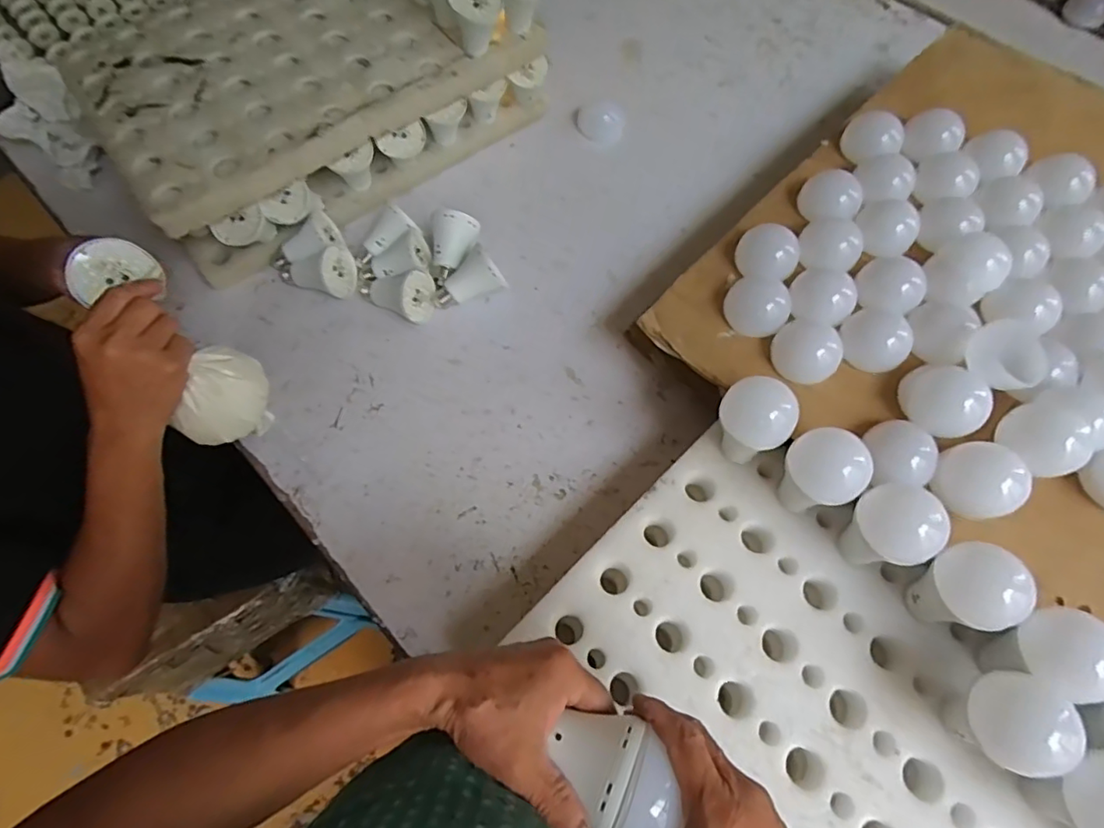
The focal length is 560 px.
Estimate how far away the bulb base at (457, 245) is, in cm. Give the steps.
Opposite edges: (442, 208), (441, 283)
Real span: about 9.5 cm
Apparent span = sqrt((442 - 441)^2 + (283 - 208)^2) = 75 px
Distance from the camera = focal length * real span / apparent span = 560 * 9.5 / 75 = 70.9 cm
